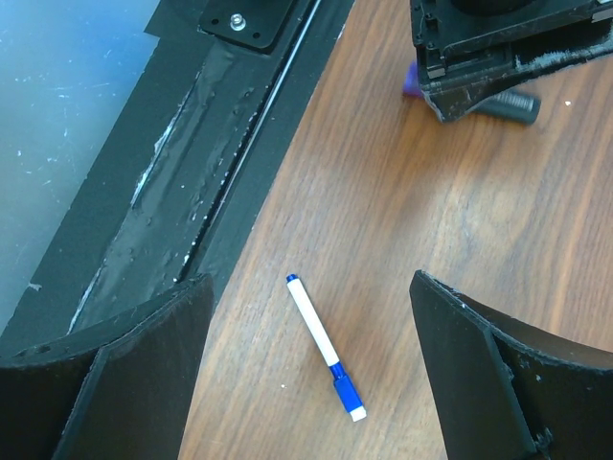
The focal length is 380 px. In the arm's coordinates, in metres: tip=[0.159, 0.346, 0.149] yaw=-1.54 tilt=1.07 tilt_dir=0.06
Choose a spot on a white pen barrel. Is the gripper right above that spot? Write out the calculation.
White pen barrel: pixel (297, 289)
Where the gripper would land: (324, 295)
Offset right in the picture ≈ -0.020 m
Offset up in the picture ≈ 0.004 m
Picture right, in the arm's axes = (cos(yaw), sin(yaw)) = (cos(-1.54), sin(-1.54)) = (0.031, -1.000)
Picture up, in the arm's axes = (-sin(yaw), cos(yaw)) = (1.000, 0.031)
Move = offset right · picture right + offset up · picture up = -0.020 · (0.031, -1.000) + 0.004 · (1.000, 0.031) = (0.003, 0.020) m
Target = tip + move = (0.159, 0.346) + (0.003, 0.020) = (0.162, 0.366) m
Length of the move = √(0.003² + 0.020²) = 0.02022 m
Lined up (within 0.02 m)? 0.02022 ≥ 0.02, so no
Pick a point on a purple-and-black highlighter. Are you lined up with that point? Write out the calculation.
Purple-and-black highlighter: pixel (513, 105)
Where the gripper would land: (324, 295)
Offset right in the picture ≈ 0.146 m
Offset up in the picture ≈ 0.141 m
Picture right, in the arm's axes = (cos(yaw), sin(yaw)) = (cos(-1.54), sin(-1.54)) = (0.031, -1.000)
Picture up, in the arm's axes = (-sin(yaw), cos(yaw)) = (1.000, 0.031)
Move = offset right · picture right + offset up · picture up = 0.146 · (0.031, -1.000) + 0.141 · (1.000, 0.031) = (0.146, -0.142) m
Target = tip + move = (0.159, 0.346) + (0.146, -0.142) = (0.305, 0.204) m
Length of the move = √(0.146² + (-0.142)²) = 0.204 m
Lined up (within 0.02 m)? 0.204 ≥ 0.02, so no
